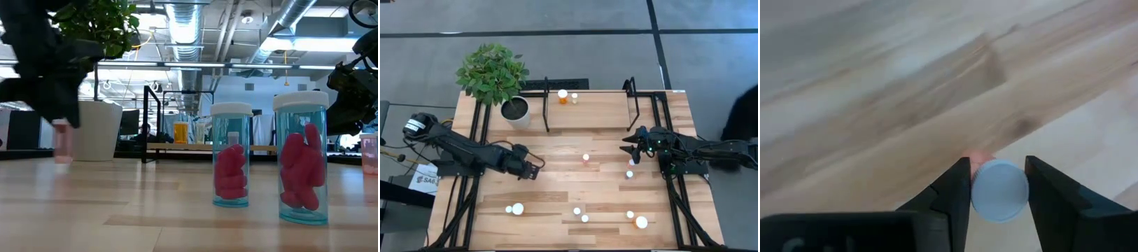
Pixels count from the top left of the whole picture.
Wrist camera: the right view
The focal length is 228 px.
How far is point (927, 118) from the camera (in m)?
0.16
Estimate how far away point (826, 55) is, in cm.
14.2
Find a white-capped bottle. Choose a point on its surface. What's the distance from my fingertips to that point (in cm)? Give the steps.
Where the fingertips would meet: at (996, 167), depth ≈ 11.0 cm
White-capped bottle: at (999, 191), depth ≈ 9.5 cm
Forward = object depth − fingertip depth = 9.5 − 11.0 = -1.5 cm
Right of the fingertips ≈ 0.0 cm
Down from the fingertips ≈ 0.7 cm
Distance = √(forward² + right² + down²) = √((-1.5)² + 0.0² + 0.7²) = 1.7 cm
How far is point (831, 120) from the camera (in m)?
0.14
